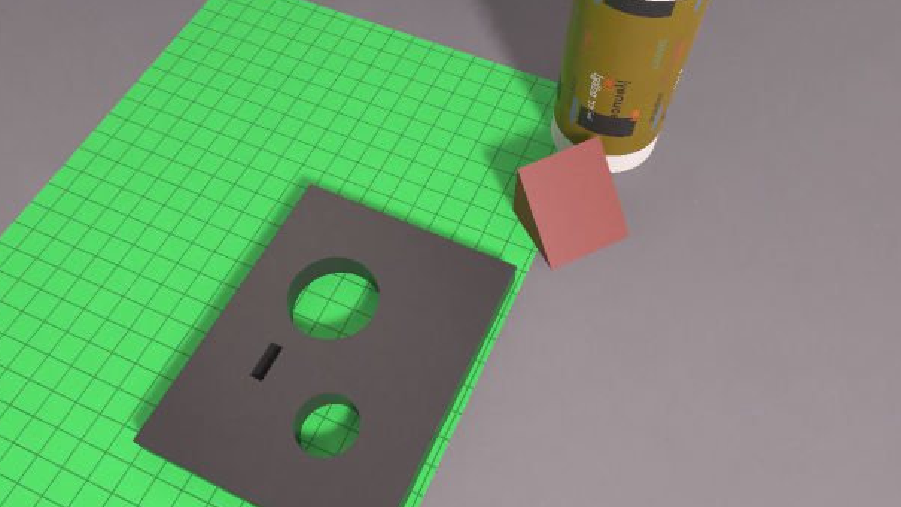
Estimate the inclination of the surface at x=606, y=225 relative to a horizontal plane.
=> 40°
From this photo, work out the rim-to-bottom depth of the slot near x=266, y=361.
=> 0.01 m
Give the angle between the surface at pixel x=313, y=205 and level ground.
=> 0°
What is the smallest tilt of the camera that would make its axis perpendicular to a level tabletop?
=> 31°
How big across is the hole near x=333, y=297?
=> 0.04 m
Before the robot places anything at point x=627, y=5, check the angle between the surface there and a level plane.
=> 90°
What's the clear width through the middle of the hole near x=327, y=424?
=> 0.03 m
